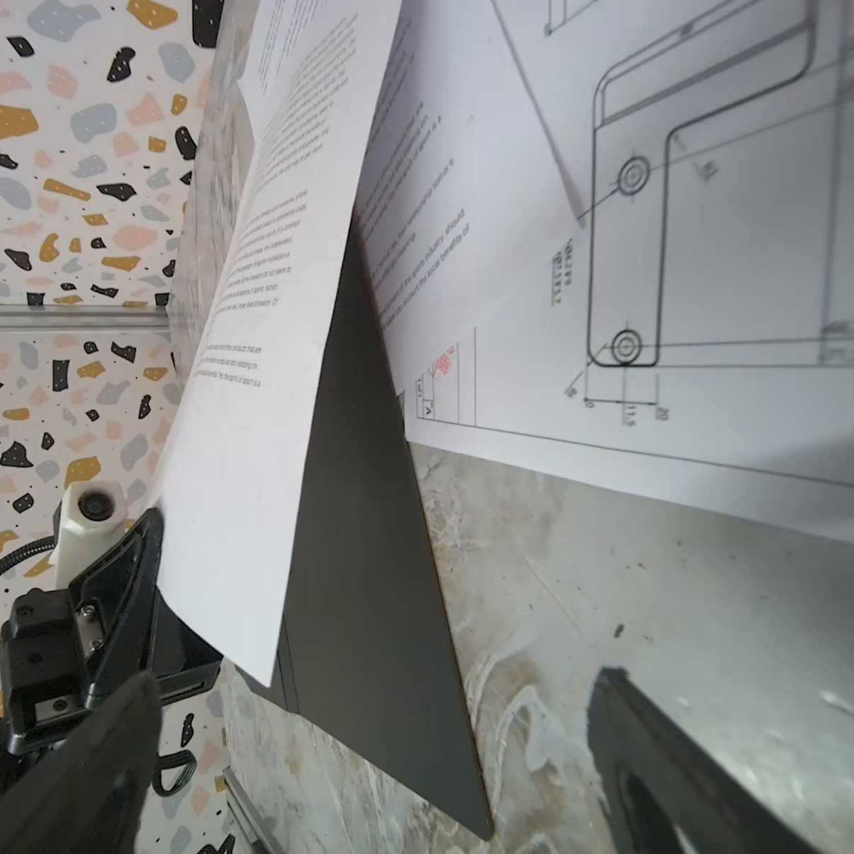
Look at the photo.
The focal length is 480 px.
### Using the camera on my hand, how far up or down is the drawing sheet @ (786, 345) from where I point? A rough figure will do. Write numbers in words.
up: six centimetres

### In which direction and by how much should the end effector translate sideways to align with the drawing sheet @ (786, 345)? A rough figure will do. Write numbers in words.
right: eight centimetres

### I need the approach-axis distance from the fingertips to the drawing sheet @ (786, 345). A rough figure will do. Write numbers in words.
three centimetres

